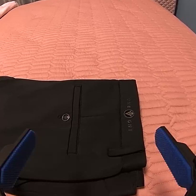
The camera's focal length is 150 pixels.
Is it the case that the spot at (84, 141) is closer to the camera than the spot at (94, 1)? True or false?
true
Is it the case that the spot at (22, 123) is closer to the camera than the spot at (40, 149)? True or false?
false
Is it the case that the spot at (84, 116) is closer to the camera than the spot at (73, 195)? True or false?
false
How much is the distance from the spot at (84, 141) to the spot at (22, 123)?
Best guess: 132 mm.
How far does the spot at (93, 65) lie from the point of view of this shot?
I'd estimate 373 mm.
distance the spot at (94, 1) and the spot at (84, 116)
I'd say 795 mm.
